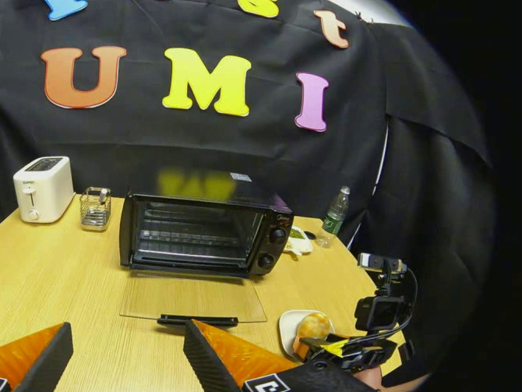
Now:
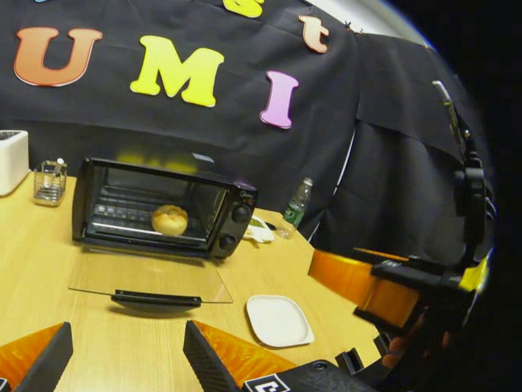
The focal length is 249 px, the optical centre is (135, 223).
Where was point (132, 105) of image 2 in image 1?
[167, 121]
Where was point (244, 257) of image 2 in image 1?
[282, 271]
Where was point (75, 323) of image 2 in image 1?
[126, 343]
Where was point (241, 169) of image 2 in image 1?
[281, 177]
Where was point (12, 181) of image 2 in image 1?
[60, 208]
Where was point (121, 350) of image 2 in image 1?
[165, 366]
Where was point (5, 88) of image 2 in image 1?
[40, 112]
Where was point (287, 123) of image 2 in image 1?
[322, 126]
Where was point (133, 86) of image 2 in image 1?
[165, 101]
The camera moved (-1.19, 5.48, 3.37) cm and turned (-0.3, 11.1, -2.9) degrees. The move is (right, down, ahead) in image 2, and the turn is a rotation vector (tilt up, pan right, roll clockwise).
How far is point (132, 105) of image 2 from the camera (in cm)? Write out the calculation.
Match in image 1: (167, 121)
Lens distortion: too large to triangulate
Depth by eye ≈ 75.5 cm
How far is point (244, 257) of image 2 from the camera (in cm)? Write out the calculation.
Match in image 1: (282, 271)
Lens distortion: too large to triangulate
Depth by eye ≈ 52.0 cm
